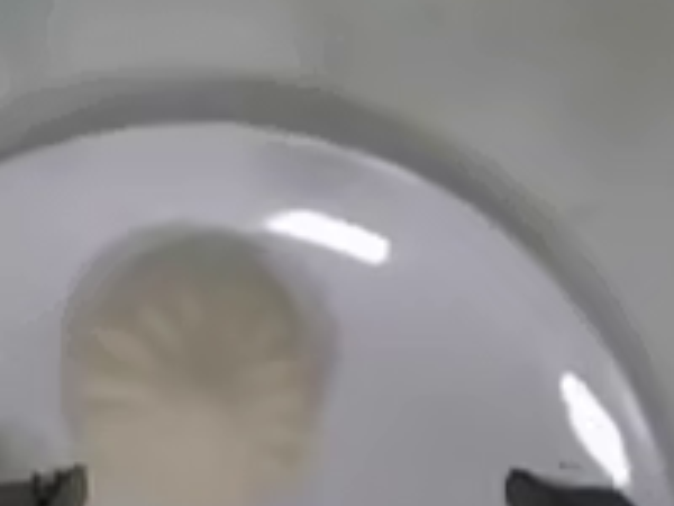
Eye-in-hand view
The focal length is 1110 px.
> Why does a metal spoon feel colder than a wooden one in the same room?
Metal conducts heat away from your hand faster than wood does.
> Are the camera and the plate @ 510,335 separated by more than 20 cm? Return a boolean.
True
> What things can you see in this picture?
A plate, a pleated beige item, dark gripper tips, a grey surface
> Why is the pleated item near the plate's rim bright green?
It isn't green; it's beige.
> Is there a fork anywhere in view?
No, there is no fork in view.
